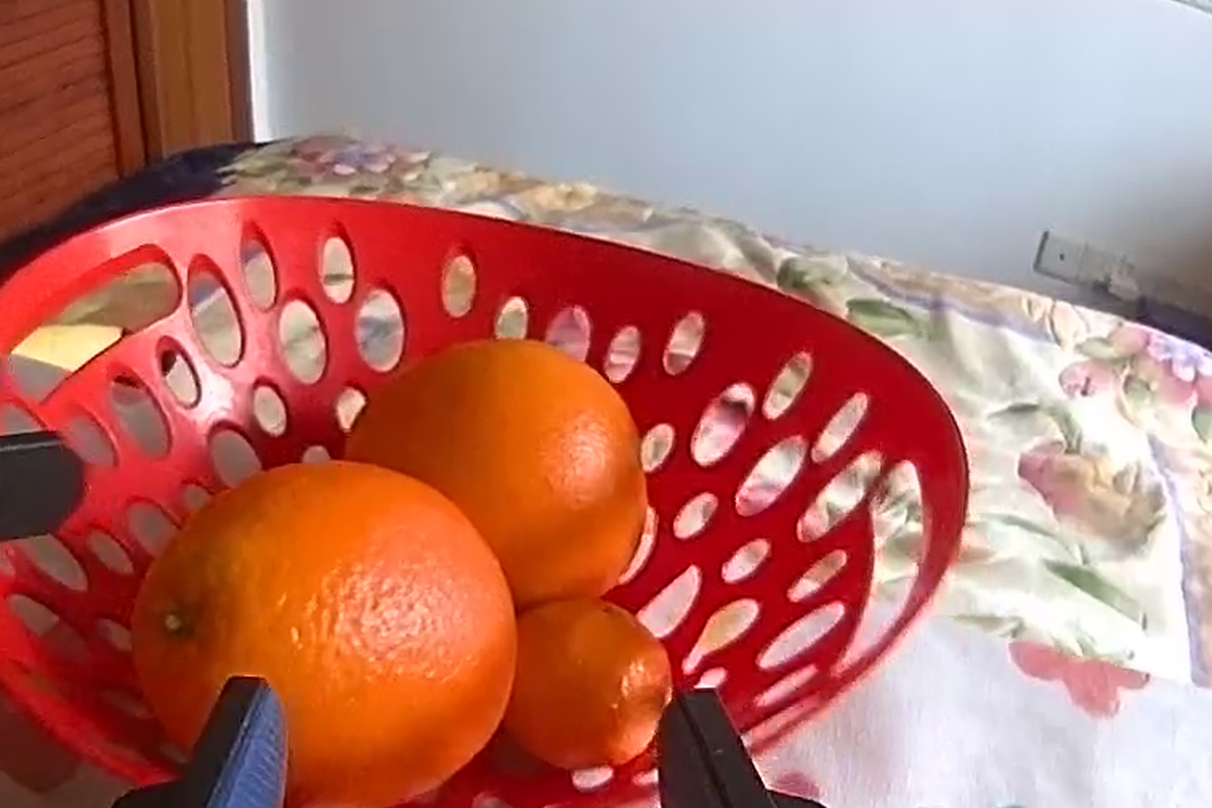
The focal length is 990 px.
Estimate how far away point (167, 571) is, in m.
0.186
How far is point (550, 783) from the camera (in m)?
0.243
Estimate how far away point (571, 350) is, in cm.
33.0
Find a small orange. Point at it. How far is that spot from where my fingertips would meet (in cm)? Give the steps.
Where the fingertips would meet: pixel (477, 719), depth ≈ 12.9 cm
Small orange: pixel (517, 432), depth ≈ 24.9 cm
Ahead = object depth − fingertip depth = 24.9 − 12.9 = 12.0 cm
Right of the fingertips ≈ 1.1 cm
Down from the fingertips ≈ -4.0 cm
Straight-line distance = √(ahead² + right² + down²) = √(12.0² + 1.1² + (-4.0)²) = 12.7 cm
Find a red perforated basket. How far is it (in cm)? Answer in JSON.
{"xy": [802, 452], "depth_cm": 27.3}
